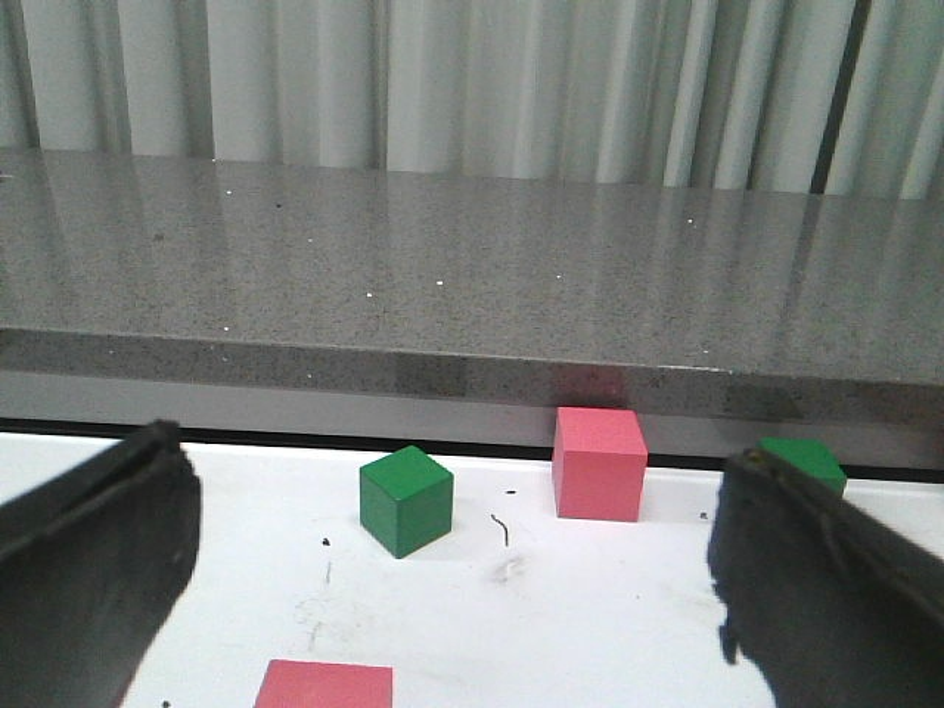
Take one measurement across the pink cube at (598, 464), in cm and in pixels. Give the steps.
Real size: about 8.1 cm
Endpoints: (596, 517), (602, 409)
Size in pixels = sqrt((602 - 596)^2 + (517 - 409)^2) = 108 px
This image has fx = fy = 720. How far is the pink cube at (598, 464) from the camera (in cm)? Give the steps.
Depth = focal length * real size / size in pixels = 720 * 8.1 / 108 = 54.0 cm
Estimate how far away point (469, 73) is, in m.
1.13
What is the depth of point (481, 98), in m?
1.14
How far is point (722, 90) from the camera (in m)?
1.12
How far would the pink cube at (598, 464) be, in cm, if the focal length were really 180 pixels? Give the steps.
Depth = focal length * real size / size in pixels = 180 * 8.1 / 108 = 13.5 cm
